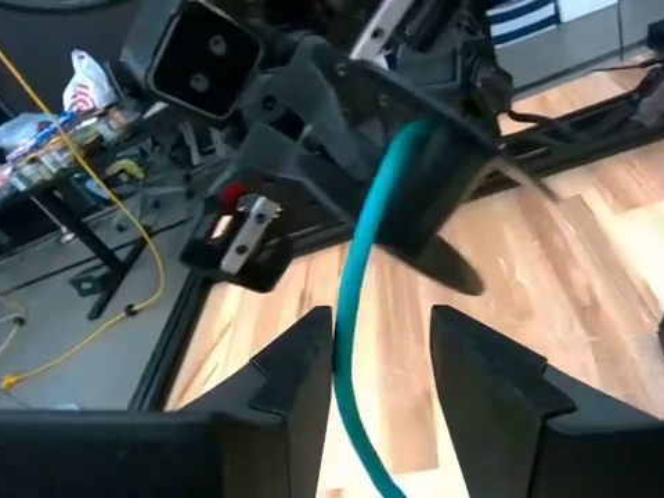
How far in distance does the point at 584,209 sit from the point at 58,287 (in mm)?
3547

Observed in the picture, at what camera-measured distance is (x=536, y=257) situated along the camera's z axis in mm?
384

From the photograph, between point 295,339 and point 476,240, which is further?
point 476,240

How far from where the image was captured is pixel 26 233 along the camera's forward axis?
12.872ft

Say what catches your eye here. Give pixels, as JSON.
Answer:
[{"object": "hanging cord", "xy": [347, 332]}]

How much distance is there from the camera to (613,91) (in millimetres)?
508

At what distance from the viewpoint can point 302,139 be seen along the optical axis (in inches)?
7.85

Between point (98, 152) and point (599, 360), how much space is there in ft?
6.73

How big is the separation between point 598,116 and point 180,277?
2.31m

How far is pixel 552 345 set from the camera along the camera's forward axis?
0.32m

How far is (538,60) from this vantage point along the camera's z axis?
95.23 inches

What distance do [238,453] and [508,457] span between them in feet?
0.15

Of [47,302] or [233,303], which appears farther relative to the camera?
[47,302]

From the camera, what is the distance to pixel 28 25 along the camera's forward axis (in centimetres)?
291.6

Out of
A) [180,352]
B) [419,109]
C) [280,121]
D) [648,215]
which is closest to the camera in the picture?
[419,109]

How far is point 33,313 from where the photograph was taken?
3.01 metres

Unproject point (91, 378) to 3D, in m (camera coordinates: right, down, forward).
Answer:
(-1.131, 0.609, 2.083)

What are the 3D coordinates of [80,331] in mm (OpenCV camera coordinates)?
(-1422, 466, 2507)
